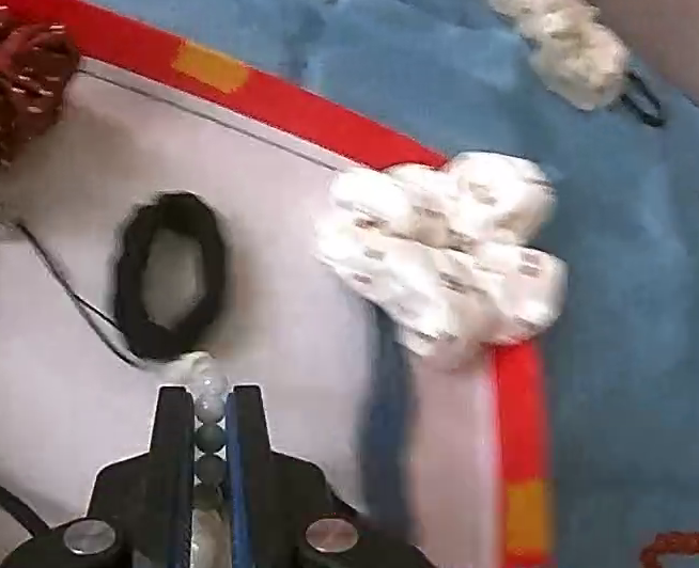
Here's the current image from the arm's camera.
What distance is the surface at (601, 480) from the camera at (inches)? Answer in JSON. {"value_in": 10.8}
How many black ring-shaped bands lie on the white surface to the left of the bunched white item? There is one black ring-shaped band there.
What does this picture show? A black gripper holds a string of beads over a white surface with a red and yellow border, near a black ring-shaped band and a bunched white scrunchie-like item, with blue cloth beyond.
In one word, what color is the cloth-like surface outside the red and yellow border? Blue
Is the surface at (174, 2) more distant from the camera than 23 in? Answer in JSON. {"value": false}
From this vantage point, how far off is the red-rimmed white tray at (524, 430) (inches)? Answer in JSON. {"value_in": 8.9}
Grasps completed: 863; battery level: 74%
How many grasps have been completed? 863 grasps
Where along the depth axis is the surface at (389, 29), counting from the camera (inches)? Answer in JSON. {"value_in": 12.9}
